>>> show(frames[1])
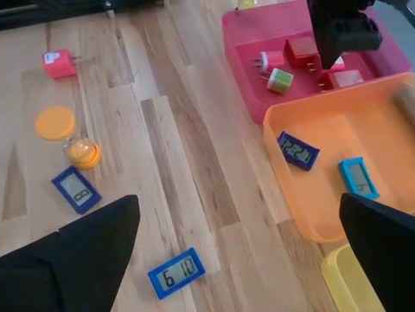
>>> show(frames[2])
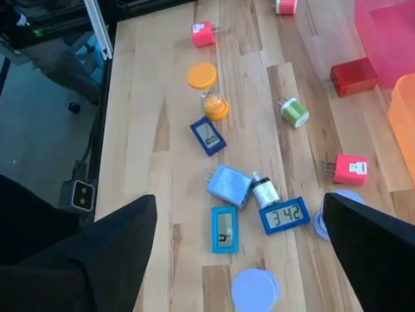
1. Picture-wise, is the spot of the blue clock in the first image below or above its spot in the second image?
below
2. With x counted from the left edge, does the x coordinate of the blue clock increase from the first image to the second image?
yes
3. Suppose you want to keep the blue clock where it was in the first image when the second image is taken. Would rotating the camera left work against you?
yes
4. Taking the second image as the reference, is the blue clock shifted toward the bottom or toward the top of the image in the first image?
toward the bottom
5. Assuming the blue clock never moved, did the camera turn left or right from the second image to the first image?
right
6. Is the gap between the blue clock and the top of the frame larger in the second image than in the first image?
no
